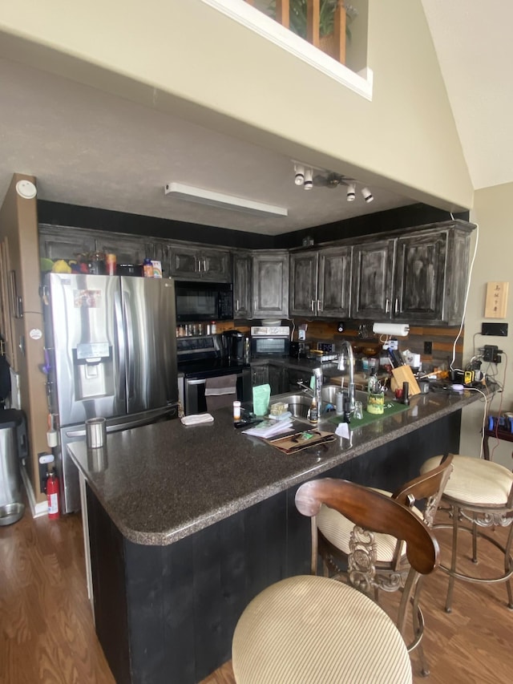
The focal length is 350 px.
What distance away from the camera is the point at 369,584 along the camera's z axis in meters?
1.20

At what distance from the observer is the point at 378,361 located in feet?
11.4

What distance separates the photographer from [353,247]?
11.5 feet

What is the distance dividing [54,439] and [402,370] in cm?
260

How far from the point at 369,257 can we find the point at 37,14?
294 centimetres

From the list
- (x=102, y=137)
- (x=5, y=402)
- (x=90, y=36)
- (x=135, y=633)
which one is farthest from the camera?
(x=5, y=402)

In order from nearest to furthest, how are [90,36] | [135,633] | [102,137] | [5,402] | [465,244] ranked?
[90,36] < [135,633] < [102,137] < [465,244] < [5,402]

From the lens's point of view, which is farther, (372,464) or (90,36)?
(372,464)

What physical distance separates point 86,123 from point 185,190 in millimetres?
961

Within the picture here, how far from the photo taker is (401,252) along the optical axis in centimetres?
309

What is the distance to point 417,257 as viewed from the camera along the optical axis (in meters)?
2.98

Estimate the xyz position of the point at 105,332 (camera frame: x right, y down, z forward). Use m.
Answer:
(-1.18, -0.07, 2.75)

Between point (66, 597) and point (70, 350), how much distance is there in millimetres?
1534

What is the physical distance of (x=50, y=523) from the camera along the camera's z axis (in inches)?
104

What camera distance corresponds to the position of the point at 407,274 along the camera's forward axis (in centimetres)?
305

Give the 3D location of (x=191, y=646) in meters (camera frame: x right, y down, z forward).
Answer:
(-0.26, 1.19, 1.38)

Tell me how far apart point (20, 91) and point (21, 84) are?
2.3 inches

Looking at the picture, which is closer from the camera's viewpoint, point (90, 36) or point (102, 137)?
point (90, 36)

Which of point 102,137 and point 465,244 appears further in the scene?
point 465,244

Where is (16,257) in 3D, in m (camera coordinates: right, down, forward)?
(-1.84, -0.65, 2.71)

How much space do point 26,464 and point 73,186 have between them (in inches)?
96.0

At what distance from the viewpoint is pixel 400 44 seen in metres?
1.90

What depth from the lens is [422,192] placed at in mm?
2209
